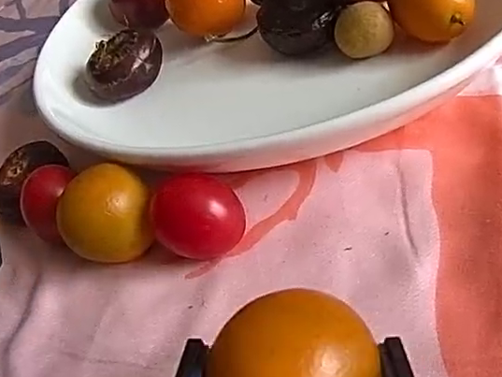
To keep a tool well away from the orange fruit at [293, 366], on which side of the dark wrinkled passion fruit at [121, 70] should it wait, left or right in the image?
left
If the arm reached for the image centre instead of the dark wrinkled passion fruit at [121, 70], which way would it need to shift to reach the dark wrinkled passion fruit at [121, 70], right or left?
left
